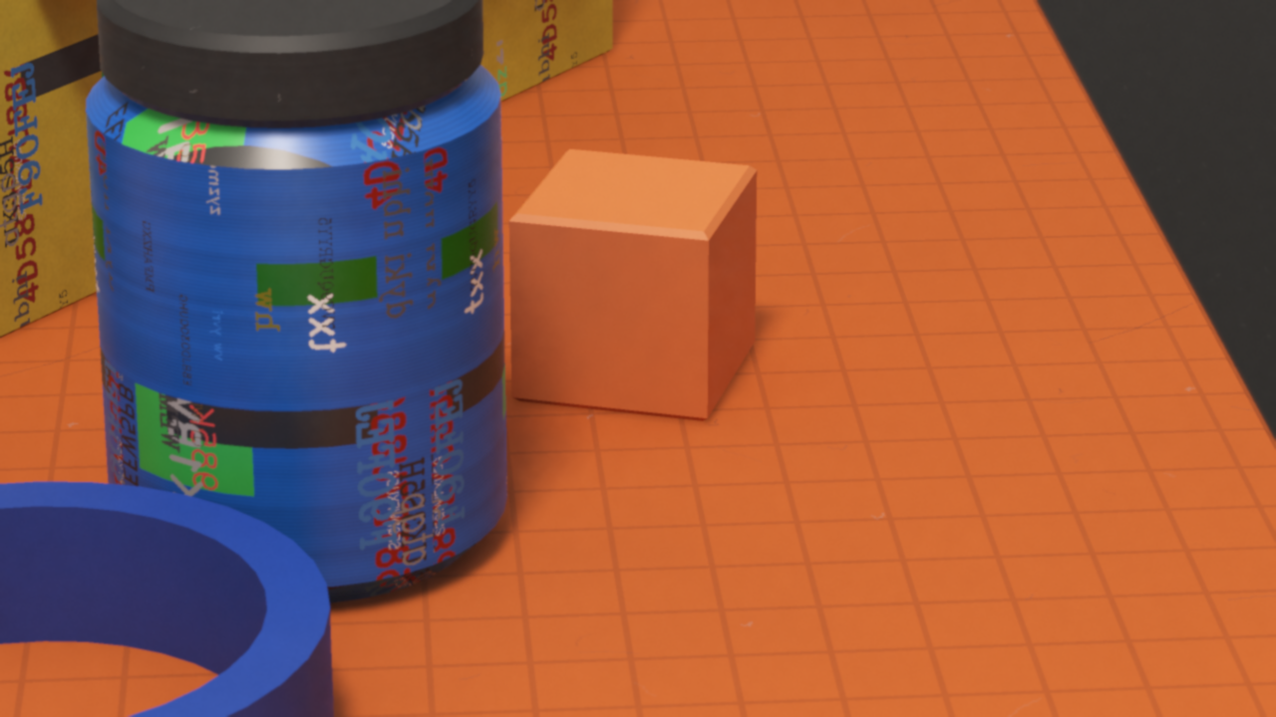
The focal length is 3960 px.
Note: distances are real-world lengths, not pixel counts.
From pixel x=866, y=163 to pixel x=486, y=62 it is 0.09 m.
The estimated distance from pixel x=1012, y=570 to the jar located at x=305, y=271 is 0.13 m.
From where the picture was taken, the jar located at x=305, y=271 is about 0.62 m away.
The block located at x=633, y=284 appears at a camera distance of 0.71 m.
